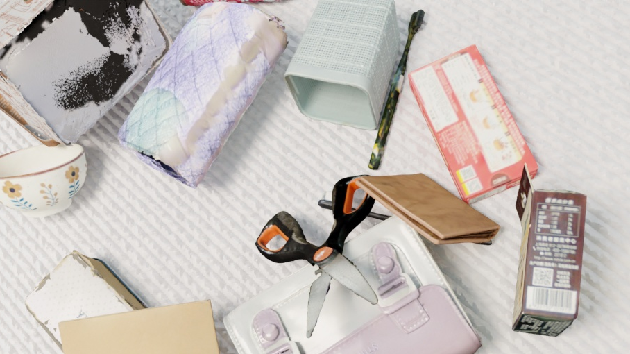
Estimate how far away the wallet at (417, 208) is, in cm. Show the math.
Opposite edges: (353, 180), (497, 232)
Physical span ~ 14.1 cm
Span in pixels = sqrt((497 - 353)**2 + (232 - 180)**2) = 153 px
Focal length ~ 640 px
Distance = focal length * physical span / span in pixels = 640 * 14.1 / 153 = 59.0 cm
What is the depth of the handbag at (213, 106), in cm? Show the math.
Opposite edges: (254, 7), (154, 167)
Physical span ~ 20.4 cm
Span in pixels = sqrt((254 - 154)**2 + (167 - 7)**2) = 189 px
Distance = focal length * physical span / span in pixels = 640 * 20.4 / 189 = 69.1 cm
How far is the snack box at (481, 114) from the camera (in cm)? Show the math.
Opposite edges: (443, 57), (504, 190)
Physical span ~ 14.8 cm
Span in pixels = sqrt((504 - 443)**2 + (190 - 57)**2) = 146 px
Distance = focal length * physical span / span in pixels = 640 * 14.8 / 146 = 64.9 cm
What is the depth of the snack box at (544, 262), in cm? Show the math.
Opposite edges: (525, 168), (516, 330)
Physical span ~ 14.0 cm
Span in pixels = sqrt((525 - 516)**2 + (330 - 168)**2) = 162 px
Distance = focal length * physical span / span in pixels = 640 * 14.0 / 162 = 55.3 cm
